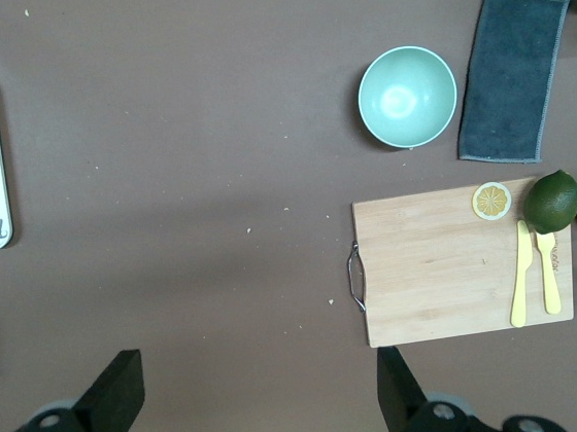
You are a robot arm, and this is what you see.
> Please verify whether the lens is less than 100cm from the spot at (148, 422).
yep
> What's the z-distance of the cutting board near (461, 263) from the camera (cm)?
61.0cm
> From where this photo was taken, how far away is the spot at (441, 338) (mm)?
638mm
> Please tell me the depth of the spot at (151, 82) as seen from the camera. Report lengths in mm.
573mm
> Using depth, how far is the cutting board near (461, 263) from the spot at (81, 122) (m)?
0.608m
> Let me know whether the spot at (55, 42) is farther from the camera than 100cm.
nope
